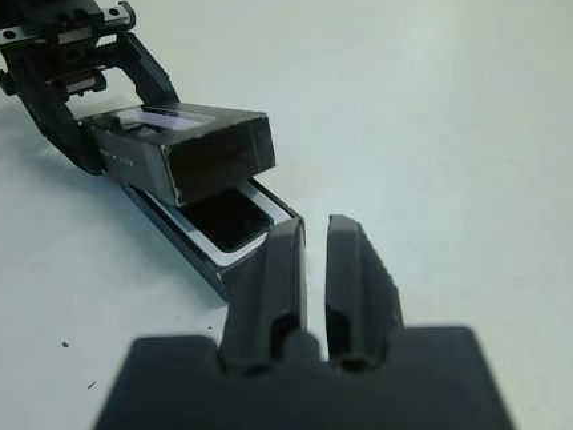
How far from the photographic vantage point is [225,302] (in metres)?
0.178

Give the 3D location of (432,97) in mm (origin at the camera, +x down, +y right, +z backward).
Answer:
(-88, 110, -297)

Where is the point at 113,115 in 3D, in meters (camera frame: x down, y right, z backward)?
(-0.058, -0.101, -0.244)

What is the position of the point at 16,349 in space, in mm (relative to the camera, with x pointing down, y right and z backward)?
(56, -112, -168)

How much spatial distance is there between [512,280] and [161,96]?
223mm

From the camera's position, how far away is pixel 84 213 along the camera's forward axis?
0.738ft

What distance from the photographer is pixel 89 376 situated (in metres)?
0.158

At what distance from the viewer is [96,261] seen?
200mm

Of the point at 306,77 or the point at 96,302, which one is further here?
the point at 306,77

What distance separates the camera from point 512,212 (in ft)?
0.686

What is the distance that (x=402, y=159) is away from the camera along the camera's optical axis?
24.6 cm

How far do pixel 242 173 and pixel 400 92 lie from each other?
0.575 ft

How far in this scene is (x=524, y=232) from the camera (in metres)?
0.198

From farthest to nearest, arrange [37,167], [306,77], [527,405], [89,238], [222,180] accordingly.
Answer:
1. [306,77]
2. [37,167]
3. [89,238]
4. [222,180]
5. [527,405]

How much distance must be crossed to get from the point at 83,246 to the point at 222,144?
3.67 inches

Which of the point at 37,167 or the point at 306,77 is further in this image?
the point at 306,77

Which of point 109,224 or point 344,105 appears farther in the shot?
point 344,105

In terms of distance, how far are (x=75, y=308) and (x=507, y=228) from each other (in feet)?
0.704

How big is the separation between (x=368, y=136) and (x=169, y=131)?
13.4cm

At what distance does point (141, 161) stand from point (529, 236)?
7.66 inches

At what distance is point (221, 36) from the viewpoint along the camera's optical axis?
1.269 ft

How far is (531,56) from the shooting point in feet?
1.111

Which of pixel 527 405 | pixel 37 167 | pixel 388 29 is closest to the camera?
pixel 527 405
